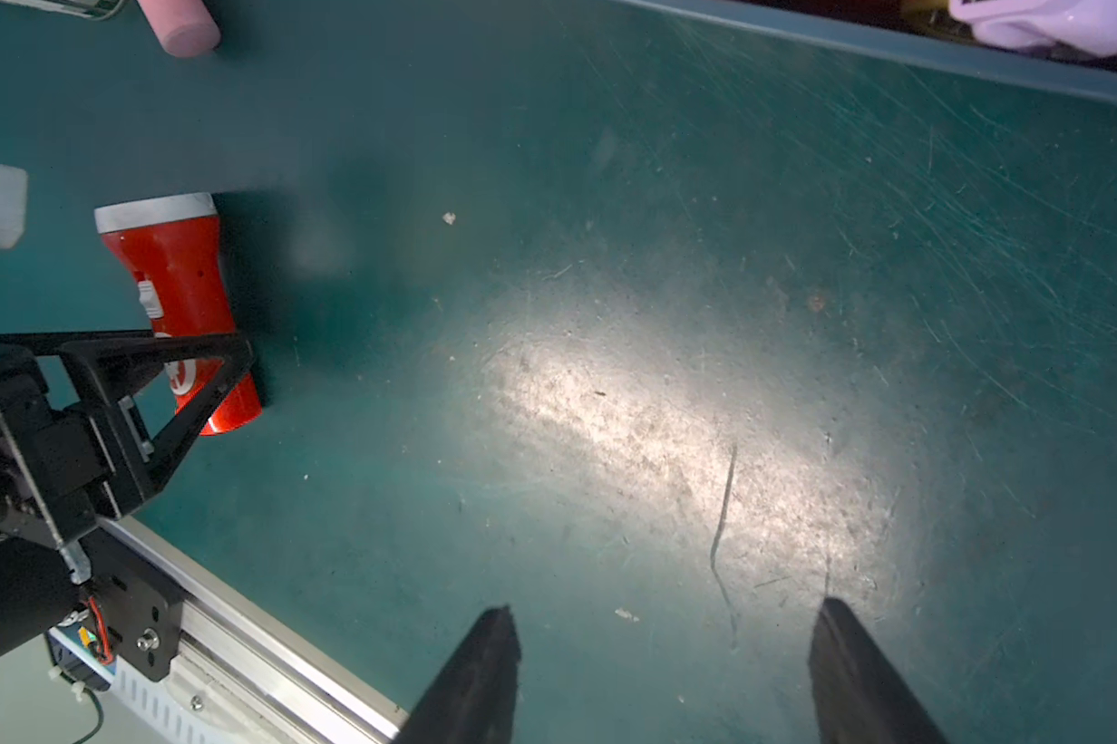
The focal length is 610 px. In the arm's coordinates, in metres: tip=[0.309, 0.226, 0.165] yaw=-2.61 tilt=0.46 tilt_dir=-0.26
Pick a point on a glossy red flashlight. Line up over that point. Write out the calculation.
Glossy red flashlight: pixel (160, 232)
Going straight down, the gripper lands at: (789, 394)
Offset right in the picture ≈ -0.291 m
Offset up in the picture ≈ 0.057 m
Picture right, in the arm's axes = (cos(yaw), sin(yaw)) = (cos(-2.61), sin(-2.61)) = (-0.862, -0.507)
Picture up, in the arm's axes = (-sin(yaw), cos(yaw)) = (0.507, -0.862)
Move = offset right × picture right + offset up × picture up = -0.291 × (-0.862, -0.507) + 0.057 × (0.507, -0.862) = (0.280, 0.098) m
New position = tip + move = (0.309, 0.226) + (0.280, 0.098) = (0.589, 0.324) m
Distance to move = √(0.280² + 0.098²) = 0.297 m
Lined up already (within 0.02 m)? 0.297 ≥ 0.02, so no
